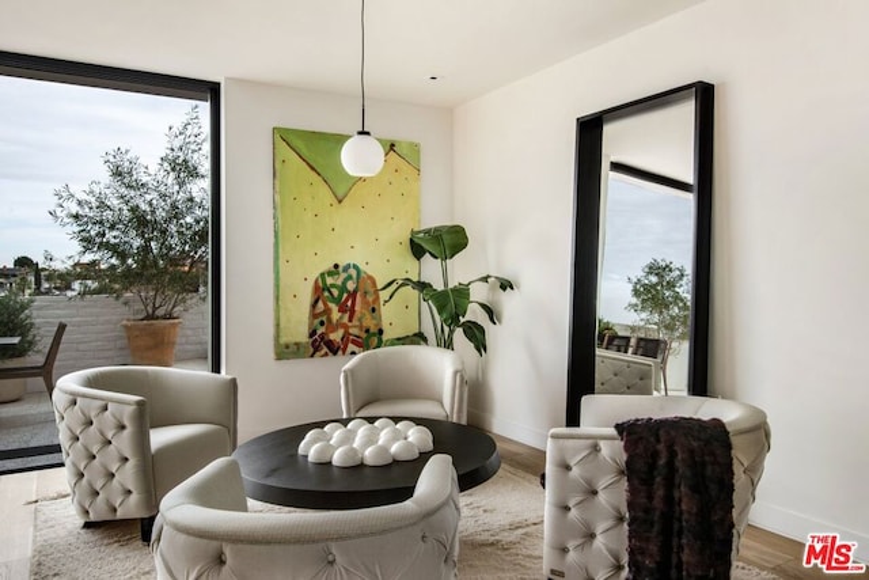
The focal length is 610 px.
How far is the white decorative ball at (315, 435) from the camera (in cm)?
261.1
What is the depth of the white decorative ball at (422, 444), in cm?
255.9
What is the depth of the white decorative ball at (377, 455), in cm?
238.1
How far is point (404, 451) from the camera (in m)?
2.443
